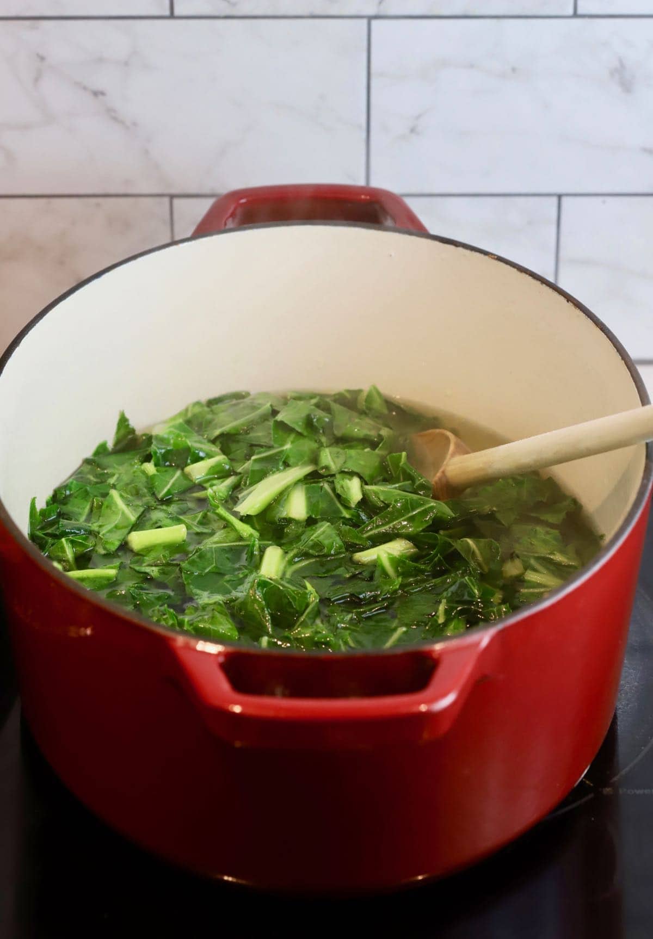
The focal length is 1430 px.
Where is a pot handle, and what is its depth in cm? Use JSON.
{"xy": [333, 711], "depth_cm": 49.4}
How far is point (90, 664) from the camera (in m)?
0.54
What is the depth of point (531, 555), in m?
0.71
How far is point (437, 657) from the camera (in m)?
0.51
